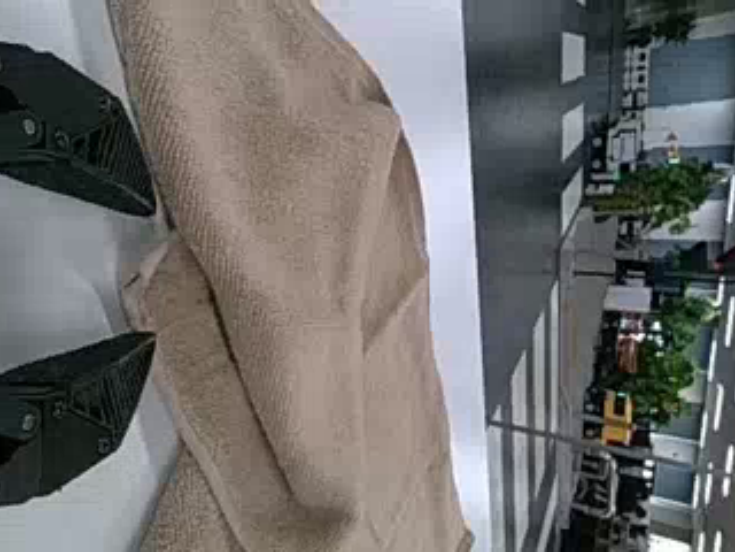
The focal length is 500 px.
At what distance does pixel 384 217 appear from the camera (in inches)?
14.19

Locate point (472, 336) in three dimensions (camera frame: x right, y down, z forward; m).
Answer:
(0.121, 0.071, 0.592)

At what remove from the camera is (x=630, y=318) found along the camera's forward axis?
471.56 inches

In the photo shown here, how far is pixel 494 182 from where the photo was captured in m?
3.730

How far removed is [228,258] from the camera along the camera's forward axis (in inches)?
8.67

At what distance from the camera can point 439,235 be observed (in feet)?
1.632

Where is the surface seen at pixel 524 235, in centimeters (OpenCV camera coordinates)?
(144.9, -37.5, 473.8)

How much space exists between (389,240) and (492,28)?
3610 millimetres

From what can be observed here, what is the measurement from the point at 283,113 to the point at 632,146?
9522mm

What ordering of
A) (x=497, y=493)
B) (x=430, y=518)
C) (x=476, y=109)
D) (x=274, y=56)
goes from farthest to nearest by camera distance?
(x=497, y=493) → (x=476, y=109) → (x=430, y=518) → (x=274, y=56)

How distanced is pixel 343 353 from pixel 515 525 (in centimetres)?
560.2

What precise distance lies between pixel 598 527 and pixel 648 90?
11.032 meters

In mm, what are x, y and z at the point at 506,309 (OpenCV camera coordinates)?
(1143, 275, 4232)

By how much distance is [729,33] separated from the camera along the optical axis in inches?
487.57

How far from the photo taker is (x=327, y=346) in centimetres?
25.7

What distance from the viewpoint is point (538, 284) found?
17.904ft

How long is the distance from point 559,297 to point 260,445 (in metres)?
6.813

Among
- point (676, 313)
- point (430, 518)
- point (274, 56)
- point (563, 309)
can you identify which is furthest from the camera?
point (676, 313)

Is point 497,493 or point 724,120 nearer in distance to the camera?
point 497,493

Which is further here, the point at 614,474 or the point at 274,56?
the point at 614,474

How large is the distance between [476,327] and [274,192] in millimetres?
415

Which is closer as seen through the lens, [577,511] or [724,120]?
[577,511]

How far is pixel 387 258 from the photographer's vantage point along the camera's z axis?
0.369 metres
